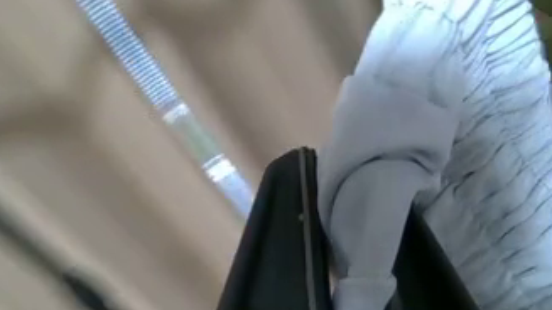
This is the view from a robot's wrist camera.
As far as I can tell, the spot at (26, 203) is 745 mm from the camera.
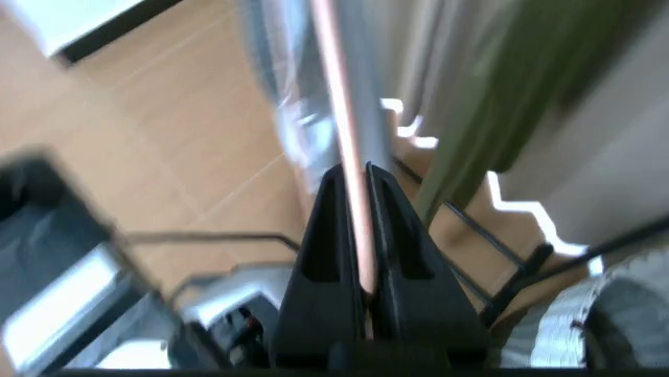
As far as I can tell, the spot at (78, 84) is 1492 mm from the camera.
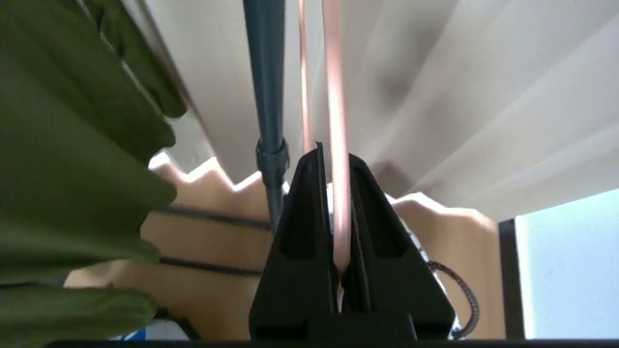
As far as I can tell, the spot at (195, 184) is 1055 mm from the camera.
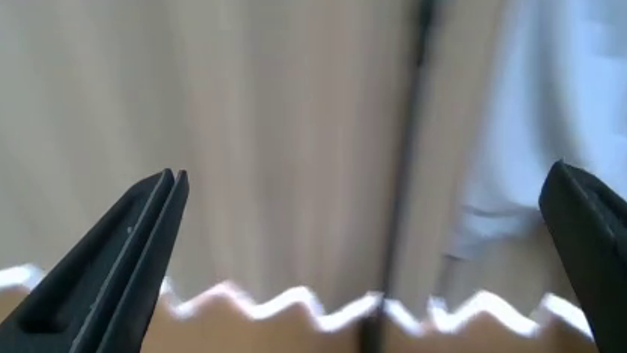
As far as I can tell, the spot at (357, 208) is 991 mm from the camera.
